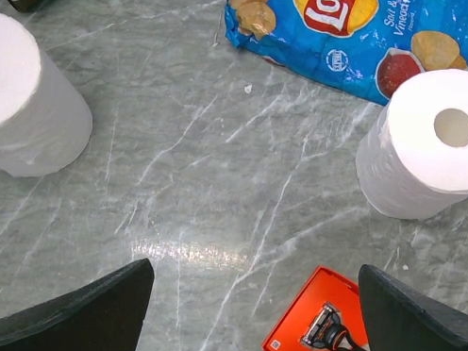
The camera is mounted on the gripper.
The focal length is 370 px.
The fingertips would come level with the chip bag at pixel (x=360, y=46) after a forward move of 32.1 cm.
The bare white roll at pixel (x=29, y=119) is located 26.9 cm from the end effector's fingertips.
